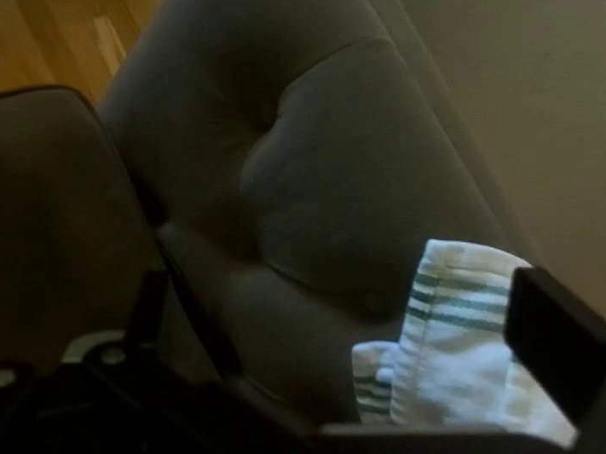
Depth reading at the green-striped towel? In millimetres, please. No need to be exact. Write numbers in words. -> Four hundred sixteen millimetres
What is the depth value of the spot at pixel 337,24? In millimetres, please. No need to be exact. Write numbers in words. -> Four hundred forty-one millimetres
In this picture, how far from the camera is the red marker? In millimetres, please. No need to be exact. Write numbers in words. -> No red marker in view
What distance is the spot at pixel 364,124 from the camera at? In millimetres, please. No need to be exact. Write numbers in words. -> Four hundred thirty-nine millimetres
